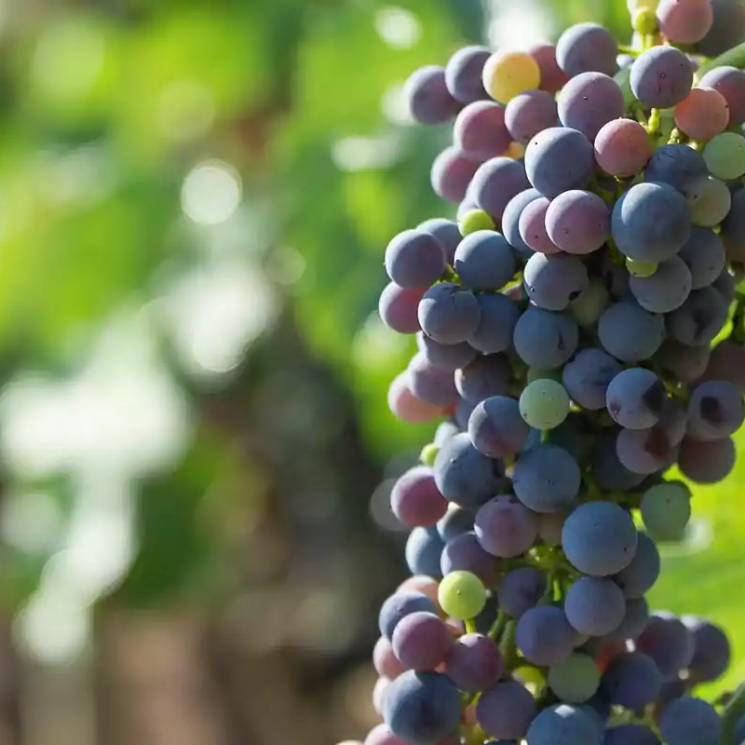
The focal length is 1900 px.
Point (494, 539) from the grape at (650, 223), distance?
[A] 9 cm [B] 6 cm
B
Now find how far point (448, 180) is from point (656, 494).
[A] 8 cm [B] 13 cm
A
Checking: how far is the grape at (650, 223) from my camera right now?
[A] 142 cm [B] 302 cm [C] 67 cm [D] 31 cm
D
